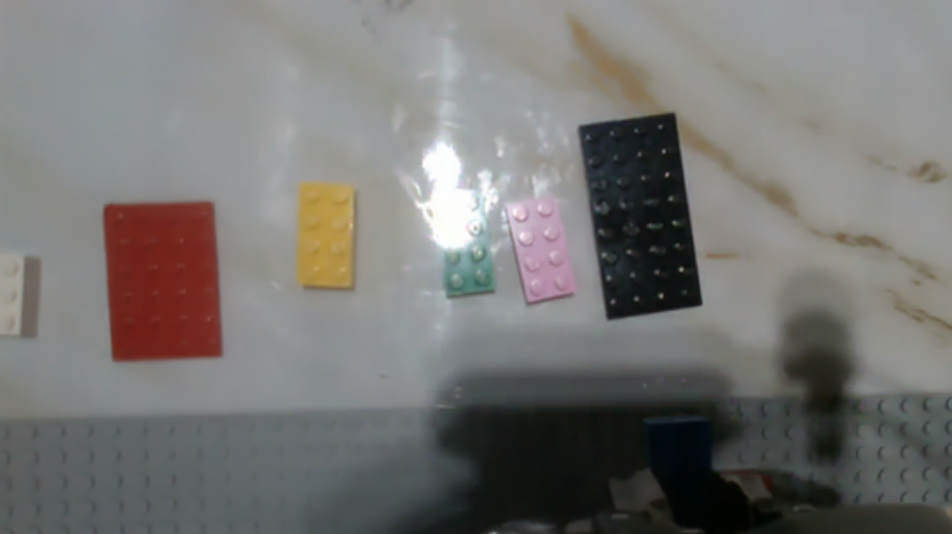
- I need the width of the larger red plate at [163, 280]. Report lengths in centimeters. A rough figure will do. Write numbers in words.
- three centimetres
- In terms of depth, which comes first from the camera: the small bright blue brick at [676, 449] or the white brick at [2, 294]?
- the small bright blue brick
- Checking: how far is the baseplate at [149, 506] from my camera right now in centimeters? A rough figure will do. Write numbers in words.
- twenty-four centimetres
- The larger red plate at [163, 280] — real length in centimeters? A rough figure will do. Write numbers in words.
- five centimetres
